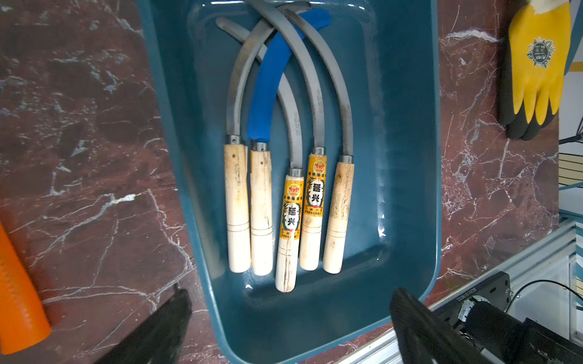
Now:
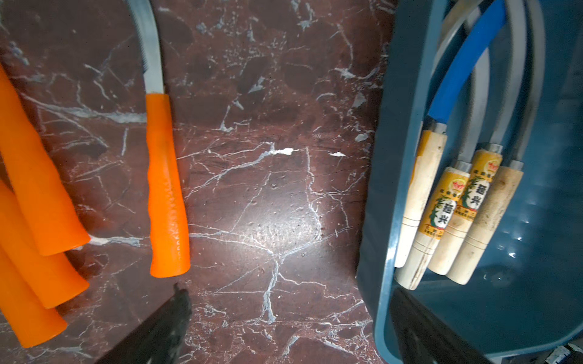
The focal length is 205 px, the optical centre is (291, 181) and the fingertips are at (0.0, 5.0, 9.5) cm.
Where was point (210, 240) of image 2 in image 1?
[72, 300]
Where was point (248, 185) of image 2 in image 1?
[98, 238]
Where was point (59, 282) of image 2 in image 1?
out of view
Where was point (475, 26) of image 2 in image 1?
[265, 58]
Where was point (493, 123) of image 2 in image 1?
[312, 130]
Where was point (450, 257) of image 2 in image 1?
[312, 252]
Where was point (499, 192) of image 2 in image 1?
[339, 185]
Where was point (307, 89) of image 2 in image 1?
[131, 140]
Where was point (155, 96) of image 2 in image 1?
out of view
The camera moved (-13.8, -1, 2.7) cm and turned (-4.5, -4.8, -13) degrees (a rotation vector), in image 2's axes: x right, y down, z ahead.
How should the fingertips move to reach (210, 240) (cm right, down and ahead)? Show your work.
In image 1: (72, 300)
Lens distortion: small
Without the rotation = (72, 300) rotated by (4.5, 4.8, 13) degrees = (95, 227)
Parallax in x = 95 - 210 = -115 px
Pixels from centre = 95 - 291 = -196 px
Depth = (focal length * move right - pixels from centre * move ahead) / parallax = (205 * (-13.8) - (-196) * 2.7) / (-115) = (-2829 - (-529.2)) / (-115) = -2299.8 / (-115) = 20.0 cm
Right of the camera ≈ -7.9 cm
Down from the camera ≈ 5.4 cm
Offset = (right, down, depth) - fingertips = (-7.9, 5.4, 20.0) - (0.0, 5.0, 9.5) = (-7.9, 0.4, 10.5) cm
Between the fingers? no
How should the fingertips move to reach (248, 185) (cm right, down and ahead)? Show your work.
In image 1: (98, 238)
Lens distortion: small
Without the rotation = (98, 238) rotated by (4.5, 4.8, 13) degrees = (124, 179)
Parallax in x = 124 - 248 = -124 px
Pixels from centre = 124 - 291 = -167 px
Depth = (focal length * move right - pixels from centre * move ahead) / parallax = (205 * (-13.8) - (-167) * 2.7) / (-124) = (-2829 - (-450.9)) / (-124) = -2378.1 / (-124) = 19.2 cm
Right of the camera = (x - centre x) * depth / focal length = (248 - 291) * 19.2 / 205 = -4.0 cm
Down from the camera = (y - centre y) * depth / focal length = (185 - 181) * 19.2 / 205 = 0.4 cm
Offset = (right, down, depth) - fingertips = (-4.0, 0.4, 19.2) - (0.0, 5.0, 9.5) = (-4.0, -4.6, 9.7) cm
Between the fingers? no
